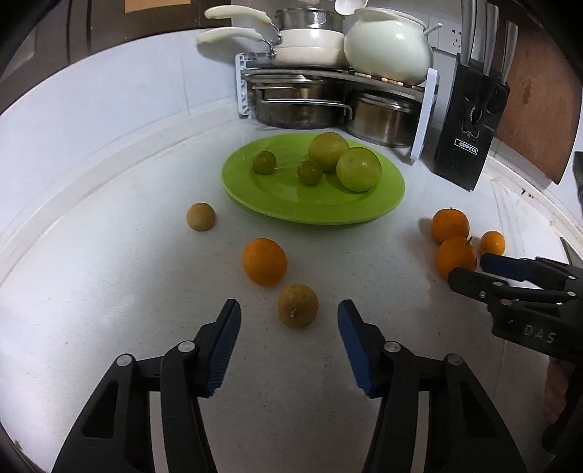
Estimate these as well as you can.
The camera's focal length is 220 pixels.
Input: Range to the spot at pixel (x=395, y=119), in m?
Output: 0.321
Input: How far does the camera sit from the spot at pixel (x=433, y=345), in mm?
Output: 126
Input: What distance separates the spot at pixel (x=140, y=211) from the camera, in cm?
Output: 23.1
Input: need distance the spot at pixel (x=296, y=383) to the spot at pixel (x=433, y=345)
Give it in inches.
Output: 4.0
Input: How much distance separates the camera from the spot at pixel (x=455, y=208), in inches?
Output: 9.5
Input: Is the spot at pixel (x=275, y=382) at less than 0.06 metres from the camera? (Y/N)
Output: N
